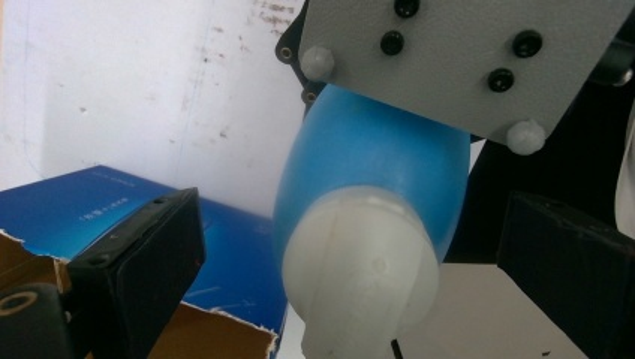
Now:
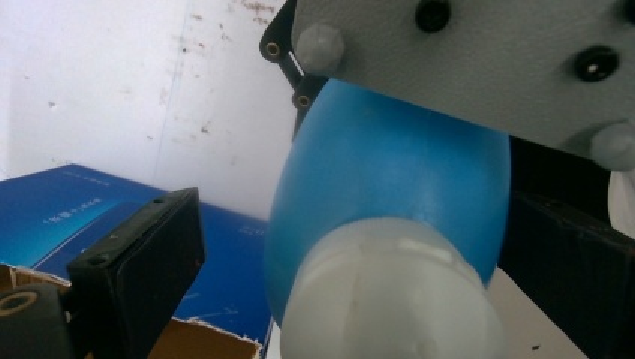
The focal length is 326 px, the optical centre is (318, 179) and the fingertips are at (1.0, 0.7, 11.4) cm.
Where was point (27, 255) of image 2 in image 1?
[68, 248]
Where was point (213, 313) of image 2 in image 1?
[233, 304]
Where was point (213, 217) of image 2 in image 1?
[231, 217]
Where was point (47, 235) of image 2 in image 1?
[83, 231]
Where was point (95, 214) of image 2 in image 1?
[122, 213]
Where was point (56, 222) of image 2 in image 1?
[89, 219]
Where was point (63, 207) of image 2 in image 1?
[95, 205]
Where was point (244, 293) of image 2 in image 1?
[261, 288]
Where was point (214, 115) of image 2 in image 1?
[232, 121]
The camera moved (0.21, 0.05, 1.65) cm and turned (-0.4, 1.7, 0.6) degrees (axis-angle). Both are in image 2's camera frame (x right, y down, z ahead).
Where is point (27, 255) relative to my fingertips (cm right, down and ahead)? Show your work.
Match in image 1: (68, 248)
Lens distortion: small
Without the rotation = (68, 248) rotated by (0.4, -1.7, -0.6) degrees = (53, 250)
Shift in x = 53 - 27 = 26 px
Pixels from centre = 53 - 318 = -265 px
Depth = (focal length * move right - pixels from centre * move ahead) / shift = (326 * 0.21 - (-265) * 1.65) / 26 = (68.46 - (-437.25)) / 26 = 505.71 / 26 = 19.5 cm
Right of the camera = (x - centre x) * depth / focal length = (27 - 318) * 19.5 / 326 = -17.4 cm
Down from the camera = (y - centre y) * depth / focal length = (255 - 179) * 19.5 / 326 = 4.5 cm
From the fingertips = (right, down, depth) - fingertips = (-17.4, 4.5, 19.5) - (1.0, 0.7, 11.4) = (-18.4, 3.8, 8.1) cm
Would the fingertips close on that exact spot? no
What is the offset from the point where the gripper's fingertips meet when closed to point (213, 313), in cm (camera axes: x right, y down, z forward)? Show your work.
Match in image 1: (233, 304)
Lens distortion: small
Without the rotation = (233, 304) rotated by (0.4, -1.7, -0.6) degrees = (224, 303)
Shift in x = 224 - 213 = 11 px
Pixels from centre = 224 - 318 = -94 px
Depth = (focal length * move right - pixels from centre * move ahead) / shift = (326 * 0.21 - (-94) * 1.65) / 11 = (68.46 - (-155.1)) / 11 = 223.56 / 11 = 20.3 cm
Right of the camera = (x - centre x) * depth / focal length = (213 - 318) * 20.3 / 326 = -6.5 cm
Down from the camera = (y - centre y) * depth / focal length = (313 - 179) * 20.3 / 326 = 8.3 cm
From the fingertips = (right, down, depth) - fingertips = (-6.5, 8.3, 20.3) - (1.0, 0.7, 11.4) = (-7.5, 7.6, 8.9) cm
Would the fingertips close on that exact spot? no
